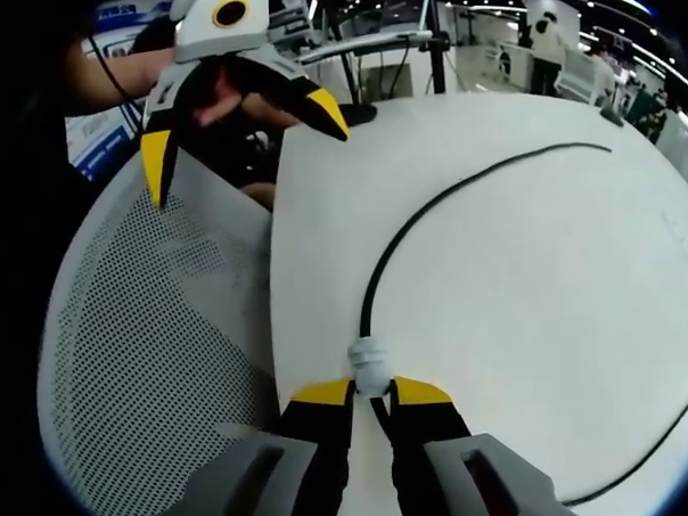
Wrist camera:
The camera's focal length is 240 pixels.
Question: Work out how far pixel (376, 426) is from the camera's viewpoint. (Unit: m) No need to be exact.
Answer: 0.12

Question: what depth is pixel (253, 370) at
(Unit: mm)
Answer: 172

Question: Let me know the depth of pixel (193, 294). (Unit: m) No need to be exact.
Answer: 0.17

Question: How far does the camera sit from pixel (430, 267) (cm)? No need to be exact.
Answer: 18

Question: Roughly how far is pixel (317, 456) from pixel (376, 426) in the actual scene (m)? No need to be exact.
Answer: 0.10

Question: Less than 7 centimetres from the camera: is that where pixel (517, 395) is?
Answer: no

